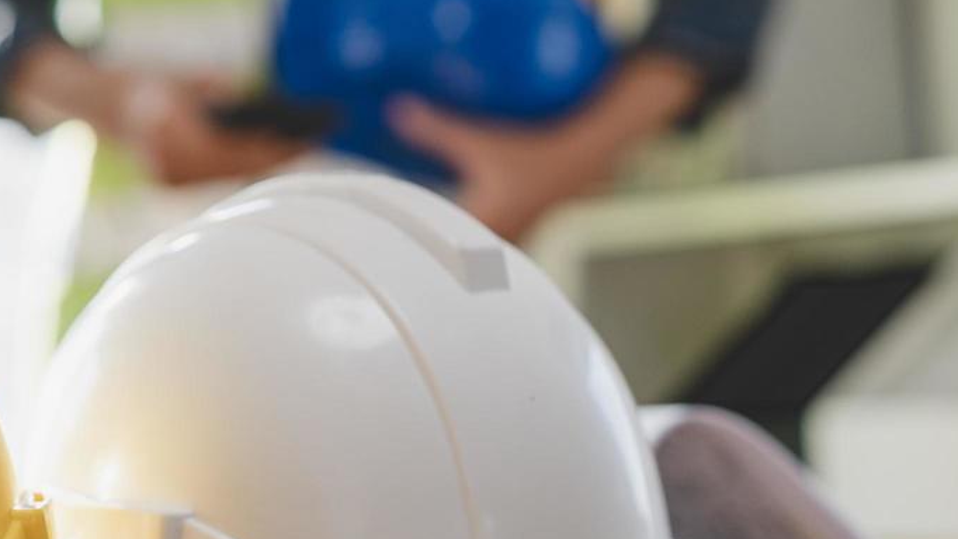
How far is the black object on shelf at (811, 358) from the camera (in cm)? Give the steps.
Edges: (935, 256), (791, 452)
Real size ≈ 19.7 cm
Apparent size = √((935 - 791)² + (452 - 256)²) = 243 px
Focal length ≈ 4350 px
Depth = focal length · real size / apparent size = 4350 · 19.7 / 243 = 352.7 cm
